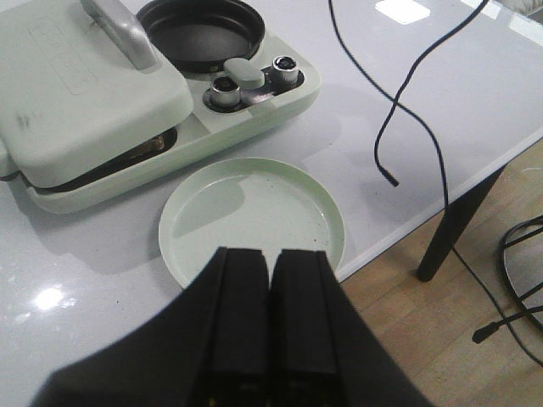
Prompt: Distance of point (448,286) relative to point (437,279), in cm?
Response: about 3.6 cm

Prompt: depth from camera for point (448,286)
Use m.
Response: about 1.286 m

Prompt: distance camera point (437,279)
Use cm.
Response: about 129.9 cm

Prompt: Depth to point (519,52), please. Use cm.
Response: about 70.2 cm

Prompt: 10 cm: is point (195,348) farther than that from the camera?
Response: no

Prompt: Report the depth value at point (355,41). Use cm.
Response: about 68.7 cm

